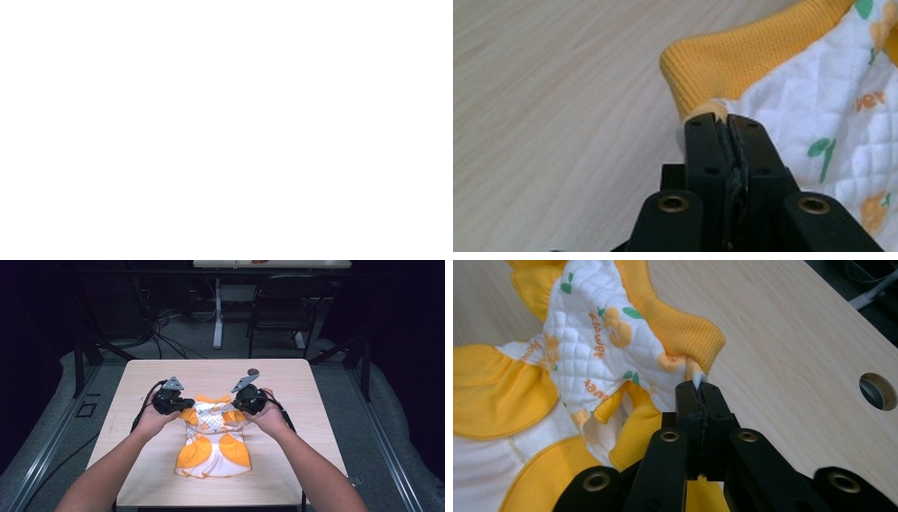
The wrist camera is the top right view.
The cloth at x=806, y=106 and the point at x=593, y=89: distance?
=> ~183 mm.
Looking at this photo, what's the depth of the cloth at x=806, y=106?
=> ~103 mm.
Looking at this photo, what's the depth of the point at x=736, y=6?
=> ~296 mm.
